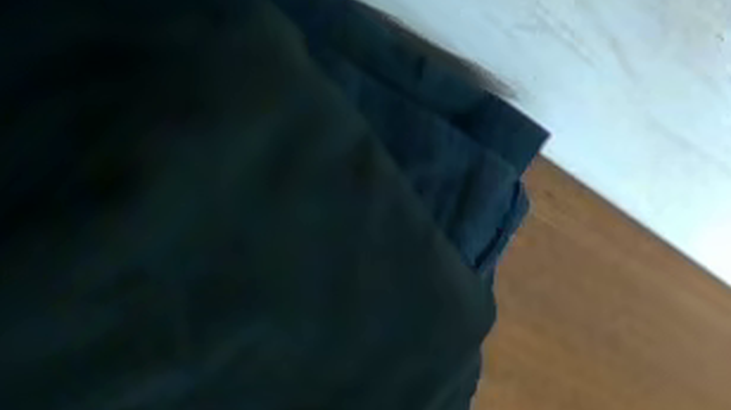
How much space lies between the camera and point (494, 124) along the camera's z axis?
30.8cm

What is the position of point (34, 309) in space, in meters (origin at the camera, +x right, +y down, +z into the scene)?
(-0.073, 0.024, 0.187)

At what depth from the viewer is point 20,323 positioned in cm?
18.5

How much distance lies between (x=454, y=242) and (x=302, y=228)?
7.3 cm

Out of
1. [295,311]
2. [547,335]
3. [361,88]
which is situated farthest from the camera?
[547,335]

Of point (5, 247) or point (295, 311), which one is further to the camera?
point (295, 311)

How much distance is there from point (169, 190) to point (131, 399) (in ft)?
0.169

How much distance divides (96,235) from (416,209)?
0.096 metres

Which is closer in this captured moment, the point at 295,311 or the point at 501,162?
the point at 295,311

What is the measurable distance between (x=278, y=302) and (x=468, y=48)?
5.80 inches

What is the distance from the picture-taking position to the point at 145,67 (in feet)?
0.703

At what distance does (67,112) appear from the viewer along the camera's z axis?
207 millimetres

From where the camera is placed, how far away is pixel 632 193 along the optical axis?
0.383 metres

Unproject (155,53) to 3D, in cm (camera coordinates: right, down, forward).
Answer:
(-5.4, -4.0, 21.7)

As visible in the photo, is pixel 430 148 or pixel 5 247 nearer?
pixel 5 247

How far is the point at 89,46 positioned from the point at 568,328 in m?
0.253

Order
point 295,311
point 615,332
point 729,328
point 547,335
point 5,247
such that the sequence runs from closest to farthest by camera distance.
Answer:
point 5,247, point 295,311, point 547,335, point 615,332, point 729,328

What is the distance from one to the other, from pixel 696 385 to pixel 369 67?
0.927 ft

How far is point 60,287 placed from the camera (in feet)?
0.621

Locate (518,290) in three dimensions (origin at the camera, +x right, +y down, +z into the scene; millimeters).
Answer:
(73, 40, 357)

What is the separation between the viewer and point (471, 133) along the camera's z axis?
300 millimetres

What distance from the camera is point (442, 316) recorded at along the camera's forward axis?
24.8cm

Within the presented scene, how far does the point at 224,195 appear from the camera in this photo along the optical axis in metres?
0.209
